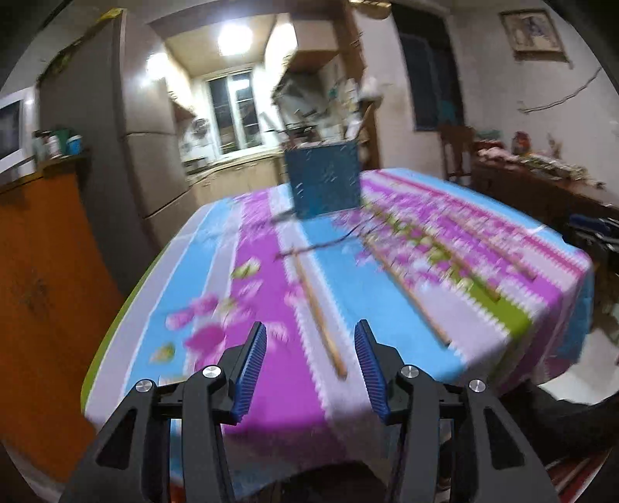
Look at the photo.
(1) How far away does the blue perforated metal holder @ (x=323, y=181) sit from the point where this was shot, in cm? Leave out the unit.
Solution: 43.9
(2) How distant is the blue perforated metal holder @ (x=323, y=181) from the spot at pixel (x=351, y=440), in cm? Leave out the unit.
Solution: 41.7
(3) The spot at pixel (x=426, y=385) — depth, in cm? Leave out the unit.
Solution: 6.4
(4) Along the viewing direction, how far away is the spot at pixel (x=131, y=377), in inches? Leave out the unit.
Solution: 7.0
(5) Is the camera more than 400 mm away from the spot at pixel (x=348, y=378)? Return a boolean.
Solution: false
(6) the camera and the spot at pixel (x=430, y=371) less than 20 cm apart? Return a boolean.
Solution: true
